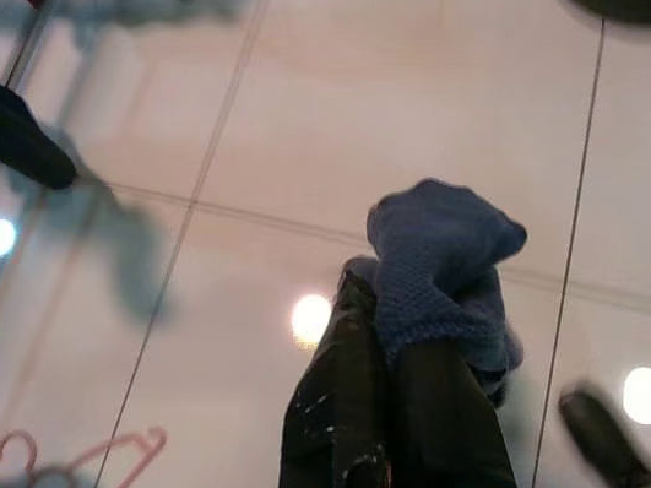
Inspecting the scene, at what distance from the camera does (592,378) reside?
64.7 centimetres

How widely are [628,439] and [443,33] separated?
66.2cm

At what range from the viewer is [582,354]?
0.655 meters

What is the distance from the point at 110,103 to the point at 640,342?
91.2cm

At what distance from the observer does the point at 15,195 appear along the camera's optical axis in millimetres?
877

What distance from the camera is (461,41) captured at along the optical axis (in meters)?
0.829

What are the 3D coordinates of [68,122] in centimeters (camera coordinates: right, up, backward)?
(-46.5, 22.0, -87.8)

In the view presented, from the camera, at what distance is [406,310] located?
0.244 feet

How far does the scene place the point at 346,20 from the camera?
0.856 m

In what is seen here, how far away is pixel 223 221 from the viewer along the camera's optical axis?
0.795 metres

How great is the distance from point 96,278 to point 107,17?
19.50 inches

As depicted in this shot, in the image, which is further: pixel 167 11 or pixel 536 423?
pixel 167 11

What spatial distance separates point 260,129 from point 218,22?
0.232 metres

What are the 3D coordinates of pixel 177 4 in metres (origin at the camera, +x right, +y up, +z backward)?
(-0.275, 0.444, -0.905)

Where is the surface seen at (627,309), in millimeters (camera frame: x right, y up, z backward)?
(404, -88, -661)

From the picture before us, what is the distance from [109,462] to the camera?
73.5 cm

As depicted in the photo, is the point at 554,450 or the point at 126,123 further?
the point at 126,123

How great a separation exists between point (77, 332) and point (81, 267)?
0.109 metres

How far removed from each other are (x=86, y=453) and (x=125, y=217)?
37.5cm

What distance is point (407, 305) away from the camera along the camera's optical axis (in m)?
0.075
